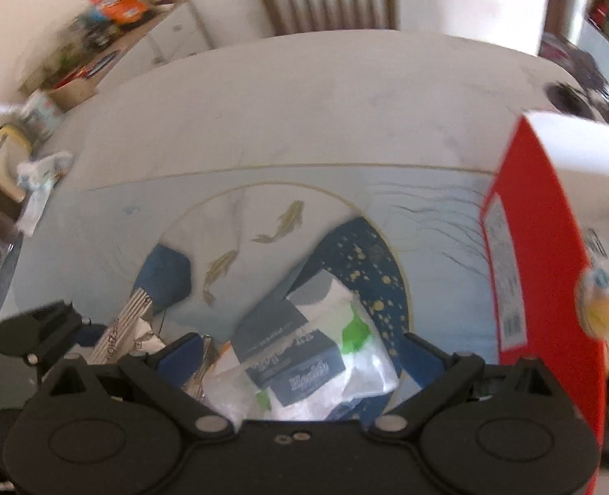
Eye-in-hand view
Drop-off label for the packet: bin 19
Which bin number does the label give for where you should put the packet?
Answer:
The label says the packet should go in bin 19.
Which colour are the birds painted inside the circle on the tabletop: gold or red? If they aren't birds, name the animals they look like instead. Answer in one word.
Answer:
Fish
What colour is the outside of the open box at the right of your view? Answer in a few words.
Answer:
Bright red.
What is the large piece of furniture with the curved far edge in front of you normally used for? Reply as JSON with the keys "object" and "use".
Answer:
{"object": "table", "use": "holding things such as meals and everyday items"}
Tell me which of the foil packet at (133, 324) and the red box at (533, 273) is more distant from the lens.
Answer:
The foil packet.
